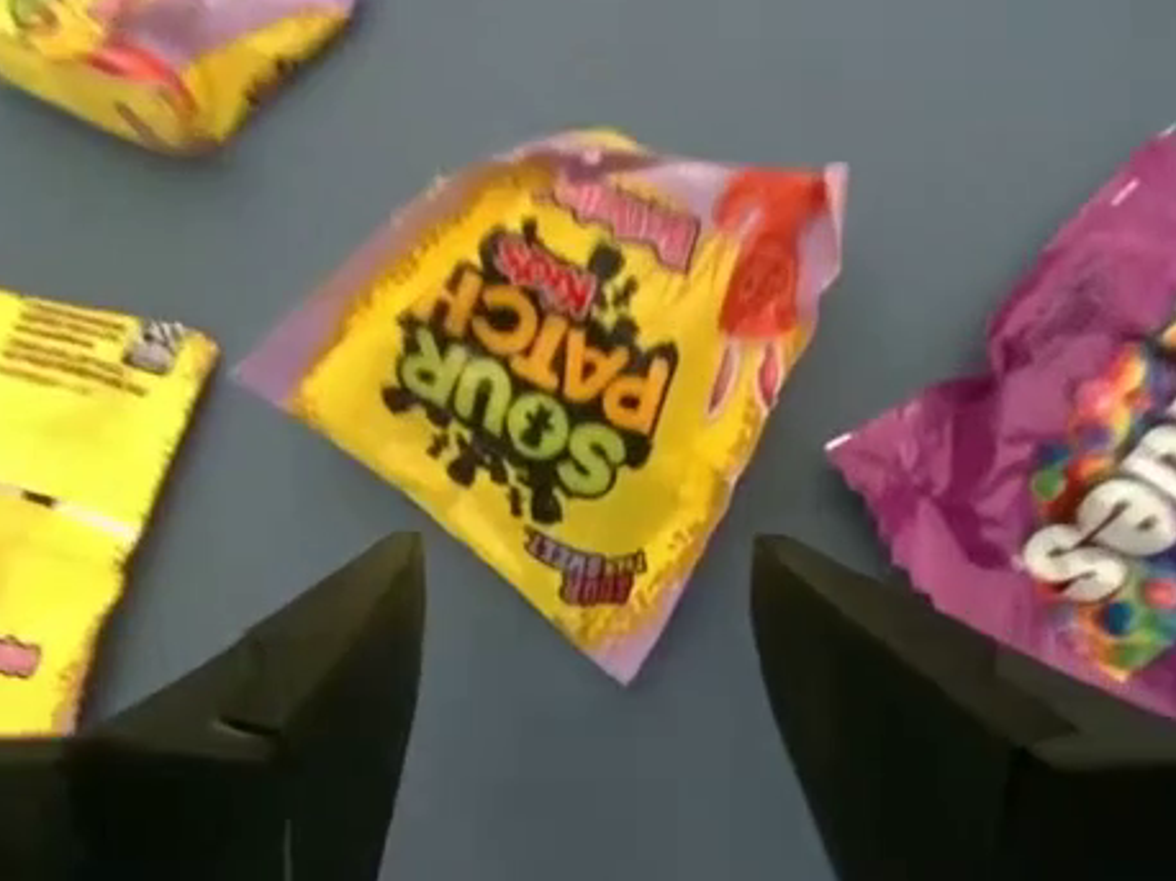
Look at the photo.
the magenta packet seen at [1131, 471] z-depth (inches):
4.2
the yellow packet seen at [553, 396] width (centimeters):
5.7
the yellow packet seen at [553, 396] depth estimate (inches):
4.5
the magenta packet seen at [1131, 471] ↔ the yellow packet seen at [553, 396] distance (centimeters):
7.6
